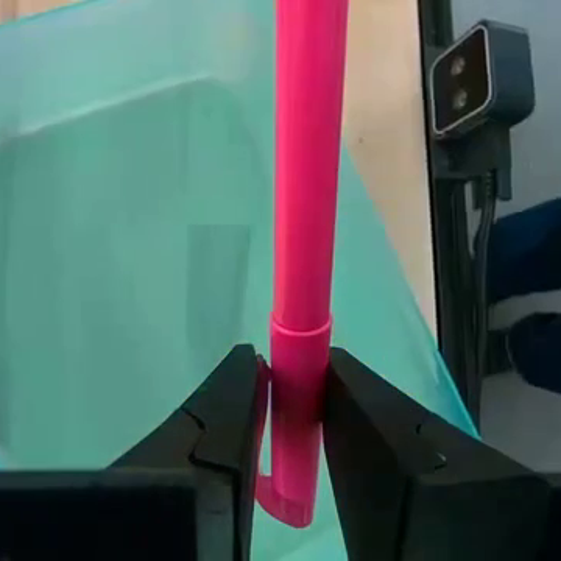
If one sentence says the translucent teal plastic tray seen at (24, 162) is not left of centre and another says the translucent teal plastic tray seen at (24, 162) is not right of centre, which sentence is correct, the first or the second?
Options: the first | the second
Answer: the second
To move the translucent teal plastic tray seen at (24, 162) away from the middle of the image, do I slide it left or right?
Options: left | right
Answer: left
